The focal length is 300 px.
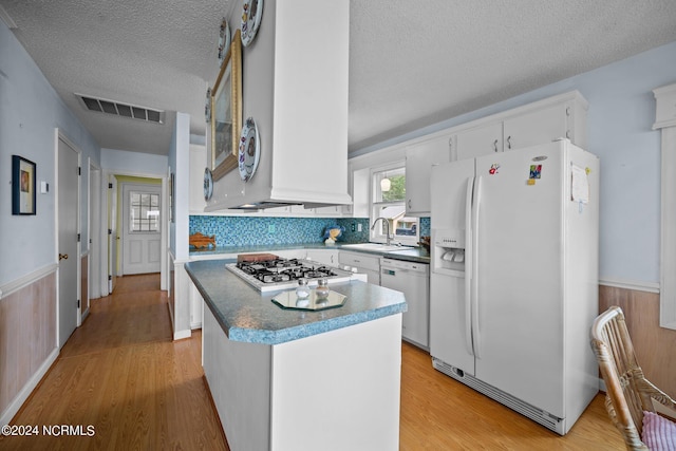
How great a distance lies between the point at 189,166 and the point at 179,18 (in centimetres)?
196

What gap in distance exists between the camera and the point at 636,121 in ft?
7.06

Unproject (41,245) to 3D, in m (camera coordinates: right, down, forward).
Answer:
(-2.41, 0.16, 2.41)

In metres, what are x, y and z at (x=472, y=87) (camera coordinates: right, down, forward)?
(1.19, -1.22, 2.62)

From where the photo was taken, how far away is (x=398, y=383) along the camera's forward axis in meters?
1.46

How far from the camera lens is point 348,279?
1.70 m

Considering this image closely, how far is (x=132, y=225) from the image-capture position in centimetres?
674

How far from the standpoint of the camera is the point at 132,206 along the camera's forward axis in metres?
6.77

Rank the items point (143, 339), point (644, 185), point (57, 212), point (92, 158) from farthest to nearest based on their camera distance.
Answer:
1. point (92, 158)
2. point (143, 339)
3. point (57, 212)
4. point (644, 185)

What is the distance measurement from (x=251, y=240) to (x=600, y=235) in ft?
12.4

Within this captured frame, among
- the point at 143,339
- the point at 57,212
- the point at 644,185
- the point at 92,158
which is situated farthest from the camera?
the point at 92,158

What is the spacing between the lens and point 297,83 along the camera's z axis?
1256 millimetres

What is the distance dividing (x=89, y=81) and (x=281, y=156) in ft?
8.31

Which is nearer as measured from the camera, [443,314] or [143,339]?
[443,314]

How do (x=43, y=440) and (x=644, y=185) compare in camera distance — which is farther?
(x=644, y=185)

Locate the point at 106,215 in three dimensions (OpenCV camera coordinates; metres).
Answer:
(-3.91, -0.16, 4.99)

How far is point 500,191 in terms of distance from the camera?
2.07 meters

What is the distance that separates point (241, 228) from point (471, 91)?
3215 mm

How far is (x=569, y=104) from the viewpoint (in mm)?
2201

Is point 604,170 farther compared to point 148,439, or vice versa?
point 604,170

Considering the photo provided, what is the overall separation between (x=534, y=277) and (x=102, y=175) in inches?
235

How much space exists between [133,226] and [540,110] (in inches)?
304

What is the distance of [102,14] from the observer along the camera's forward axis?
1.73m
